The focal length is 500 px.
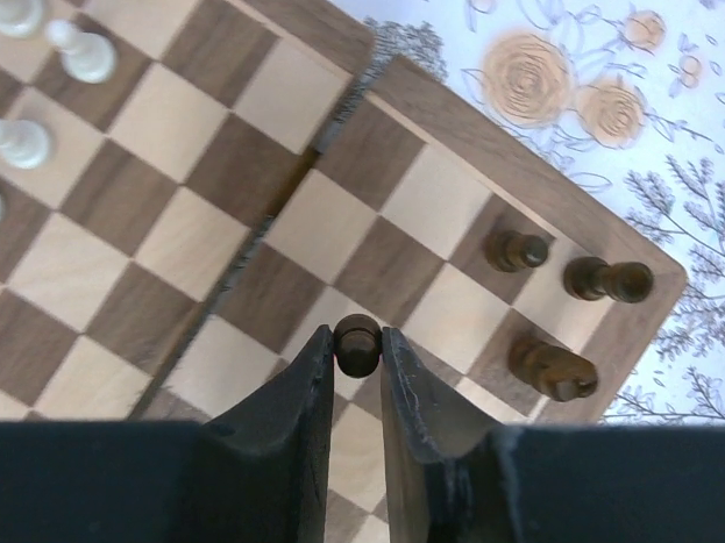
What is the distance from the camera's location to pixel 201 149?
173 millimetres

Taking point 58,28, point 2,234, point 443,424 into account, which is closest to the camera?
point 443,424

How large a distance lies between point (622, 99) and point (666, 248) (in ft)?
0.22

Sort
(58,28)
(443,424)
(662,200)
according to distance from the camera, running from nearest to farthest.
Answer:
(443,424) < (58,28) < (662,200)

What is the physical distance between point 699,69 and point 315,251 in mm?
188

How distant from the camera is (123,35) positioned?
170mm

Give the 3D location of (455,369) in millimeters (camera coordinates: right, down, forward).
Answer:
(34, 36, 184)

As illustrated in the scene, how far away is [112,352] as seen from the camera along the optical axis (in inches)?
6.74

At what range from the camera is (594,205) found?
0.617 ft

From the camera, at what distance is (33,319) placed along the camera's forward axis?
6.64 inches

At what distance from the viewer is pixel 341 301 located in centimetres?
17.9

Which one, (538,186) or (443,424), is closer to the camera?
(443,424)

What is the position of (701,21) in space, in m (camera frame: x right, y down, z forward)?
(0.148, -0.109, 0.219)

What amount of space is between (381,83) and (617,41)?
0.373ft

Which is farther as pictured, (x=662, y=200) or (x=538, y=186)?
(x=662, y=200)

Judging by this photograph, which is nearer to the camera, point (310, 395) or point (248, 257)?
point (310, 395)

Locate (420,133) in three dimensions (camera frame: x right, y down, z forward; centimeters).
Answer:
(2.1, -4.9, 18.0)

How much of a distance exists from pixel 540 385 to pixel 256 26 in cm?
15.4

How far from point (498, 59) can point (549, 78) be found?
0.02 metres

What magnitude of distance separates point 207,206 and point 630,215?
0.17 metres

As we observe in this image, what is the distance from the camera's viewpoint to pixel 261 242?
175mm

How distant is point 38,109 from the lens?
0.550 feet

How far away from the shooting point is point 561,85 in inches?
8.37
